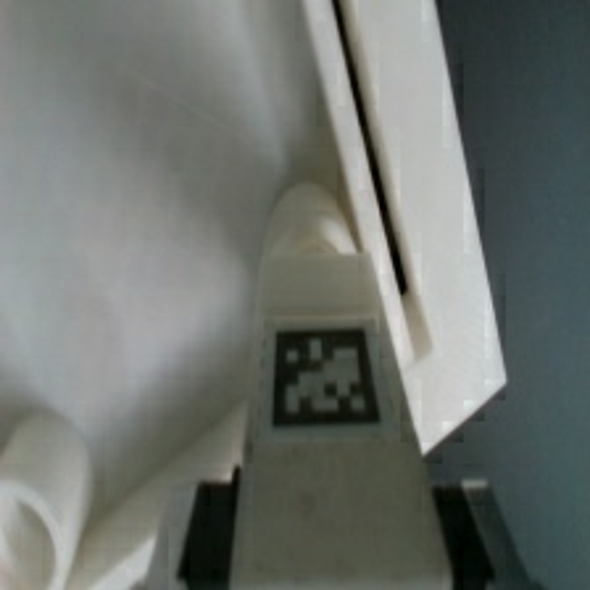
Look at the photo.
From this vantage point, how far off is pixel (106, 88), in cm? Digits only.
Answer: 14.0
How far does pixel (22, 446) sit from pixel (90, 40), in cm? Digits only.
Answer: 8.8
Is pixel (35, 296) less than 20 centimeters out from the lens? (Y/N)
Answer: Y
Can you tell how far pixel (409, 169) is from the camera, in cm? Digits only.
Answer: 12.5
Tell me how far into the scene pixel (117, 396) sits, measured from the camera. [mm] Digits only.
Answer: 164
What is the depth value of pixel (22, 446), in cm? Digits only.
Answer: 15.6
